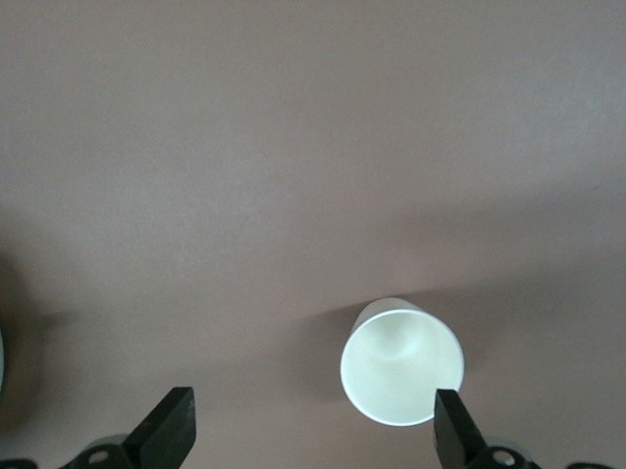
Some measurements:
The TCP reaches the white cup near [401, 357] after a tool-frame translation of 6.1 cm right, 3.5 cm down and 17.0 cm forward.
